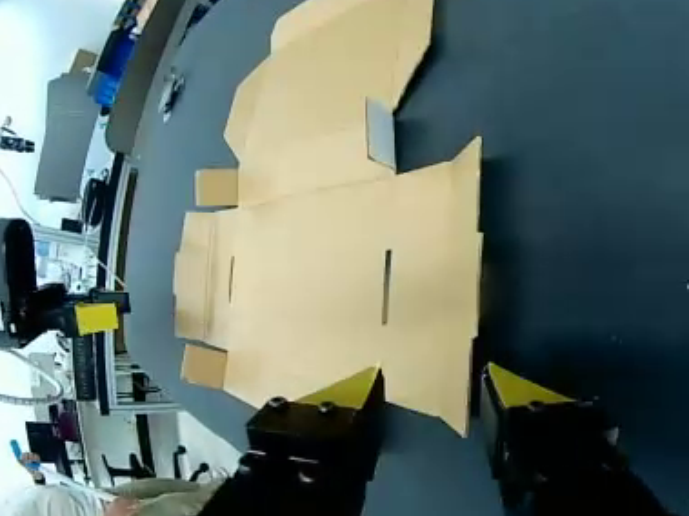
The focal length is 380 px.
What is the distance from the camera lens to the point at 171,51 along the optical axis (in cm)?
177.6

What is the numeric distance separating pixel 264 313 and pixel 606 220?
0.860ft

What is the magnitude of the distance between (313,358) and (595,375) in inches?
7.33

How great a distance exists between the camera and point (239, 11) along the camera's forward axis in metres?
0.52

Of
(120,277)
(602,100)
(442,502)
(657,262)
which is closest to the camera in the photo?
(657,262)

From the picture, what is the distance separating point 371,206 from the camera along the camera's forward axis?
24.5 cm

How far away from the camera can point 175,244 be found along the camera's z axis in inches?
19.43

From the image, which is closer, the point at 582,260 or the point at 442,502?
the point at 582,260

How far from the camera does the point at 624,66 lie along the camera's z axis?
13.6cm

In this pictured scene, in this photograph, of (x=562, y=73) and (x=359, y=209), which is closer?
(x=562, y=73)

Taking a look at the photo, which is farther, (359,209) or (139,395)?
(139,395)

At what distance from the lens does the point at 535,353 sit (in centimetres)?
16.1

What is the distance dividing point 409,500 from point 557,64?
27.0cm

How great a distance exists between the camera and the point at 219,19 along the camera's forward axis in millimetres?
589

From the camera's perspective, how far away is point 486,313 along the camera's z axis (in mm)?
182

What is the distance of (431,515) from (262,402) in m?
0.17

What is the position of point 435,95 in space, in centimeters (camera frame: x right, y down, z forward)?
(5.3, -10.2, 21.9)

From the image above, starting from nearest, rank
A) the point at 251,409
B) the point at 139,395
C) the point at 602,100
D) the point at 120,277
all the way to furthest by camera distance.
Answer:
the point at 602,100 < the point at 251,409 < the point at 120,277 < the point at 139,395

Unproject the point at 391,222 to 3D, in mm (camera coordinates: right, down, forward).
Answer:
(29, -22, 231)

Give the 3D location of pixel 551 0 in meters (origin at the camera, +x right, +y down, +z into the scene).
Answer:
(0.115, -0.156, 0.166)

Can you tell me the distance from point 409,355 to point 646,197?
0.15 m

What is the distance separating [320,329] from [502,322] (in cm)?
13.2

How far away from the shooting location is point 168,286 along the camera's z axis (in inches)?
19.65
